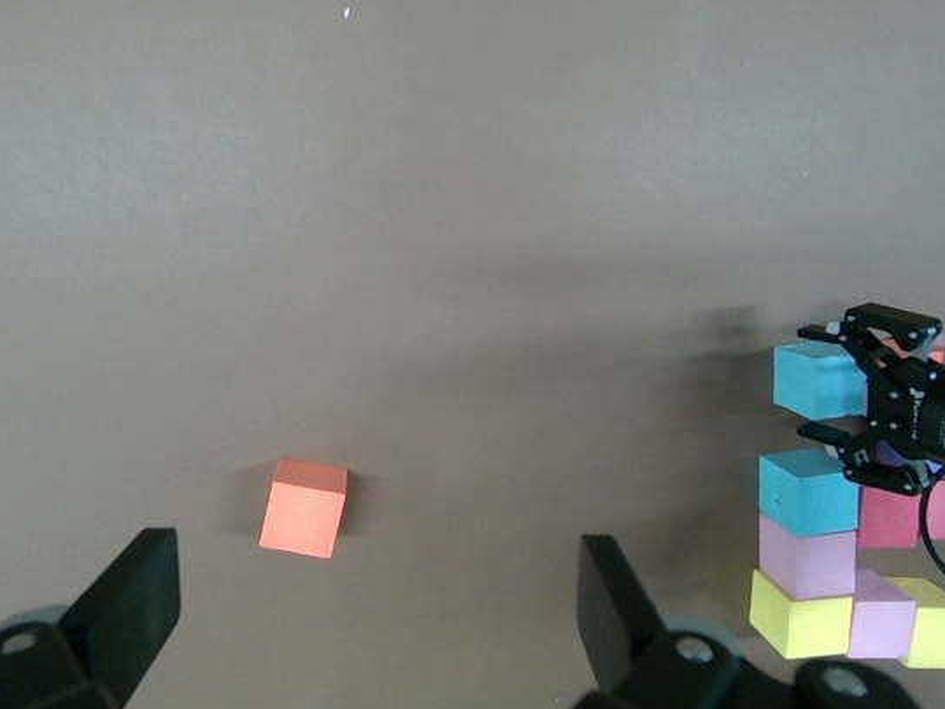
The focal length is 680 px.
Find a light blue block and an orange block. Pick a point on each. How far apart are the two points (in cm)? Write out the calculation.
Light blue block: at (809, 497), depth ≈ 61.8 cm
Orange block: at (309, 490), depth ≈ 57.3 cm
Offset across the image ≈ 45.0 cm
Depth offset = 61.8 − 57.3 = 4.5 cm
Straight-line distance = √(offset across the image² + depth offset²) = √(45.0² + 4.5²) = 45.2 cm
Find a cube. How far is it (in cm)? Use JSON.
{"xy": [800, 629], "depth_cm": 63.4}
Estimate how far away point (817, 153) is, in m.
0.628
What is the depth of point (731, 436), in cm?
66.4
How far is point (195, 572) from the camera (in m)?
0.634
